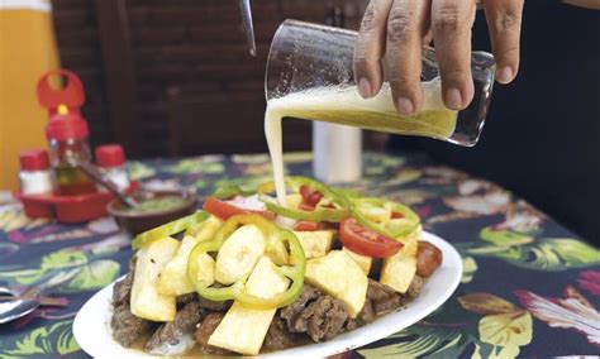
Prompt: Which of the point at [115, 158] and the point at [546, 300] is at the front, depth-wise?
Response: point at [546, 300]

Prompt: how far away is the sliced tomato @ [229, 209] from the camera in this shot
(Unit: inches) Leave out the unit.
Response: 26.2

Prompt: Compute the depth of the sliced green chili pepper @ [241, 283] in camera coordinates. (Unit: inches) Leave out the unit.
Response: 23.5

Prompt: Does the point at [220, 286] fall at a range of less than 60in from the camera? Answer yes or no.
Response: Yes

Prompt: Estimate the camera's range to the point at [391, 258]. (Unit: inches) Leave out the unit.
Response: 25.5

